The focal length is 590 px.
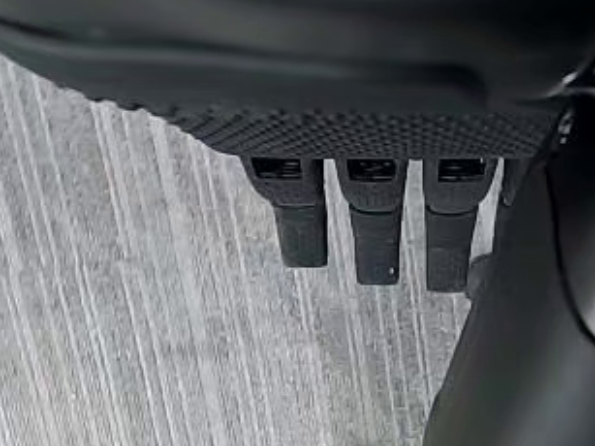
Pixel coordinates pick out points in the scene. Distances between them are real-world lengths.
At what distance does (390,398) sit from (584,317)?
22.32 inches

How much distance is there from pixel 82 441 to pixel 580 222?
68.7cm

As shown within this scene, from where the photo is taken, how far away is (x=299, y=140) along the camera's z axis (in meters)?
0.09

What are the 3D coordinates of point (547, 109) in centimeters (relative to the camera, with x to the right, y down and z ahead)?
(3.0, -1.4, 6.7)

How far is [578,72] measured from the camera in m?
0.06

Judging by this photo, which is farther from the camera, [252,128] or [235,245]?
[235,245]

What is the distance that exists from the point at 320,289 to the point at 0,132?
1.076 ft

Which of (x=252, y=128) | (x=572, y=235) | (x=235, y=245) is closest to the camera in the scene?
(x=572, y=235)

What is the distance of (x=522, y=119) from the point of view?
7.0cm

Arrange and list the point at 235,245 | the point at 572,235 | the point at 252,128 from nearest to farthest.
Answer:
the point at 572,235
the point at 252,128
the point at 235,245

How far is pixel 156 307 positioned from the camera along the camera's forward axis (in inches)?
24.35

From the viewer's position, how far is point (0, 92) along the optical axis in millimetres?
614

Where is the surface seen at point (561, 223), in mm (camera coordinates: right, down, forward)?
(30, 0, 62)

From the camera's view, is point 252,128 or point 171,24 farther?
point 252,128

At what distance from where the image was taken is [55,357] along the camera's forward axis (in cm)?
64.5

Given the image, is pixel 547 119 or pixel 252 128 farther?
pixel 252 128

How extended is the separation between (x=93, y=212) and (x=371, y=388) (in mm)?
320

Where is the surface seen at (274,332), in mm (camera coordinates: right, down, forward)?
(-22, 111, 605)

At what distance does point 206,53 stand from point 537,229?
4.2 cm

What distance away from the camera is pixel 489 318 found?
2.97 inches

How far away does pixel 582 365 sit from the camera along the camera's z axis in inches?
2.44

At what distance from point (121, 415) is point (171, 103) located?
627 mm

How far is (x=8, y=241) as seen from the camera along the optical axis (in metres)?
0.63
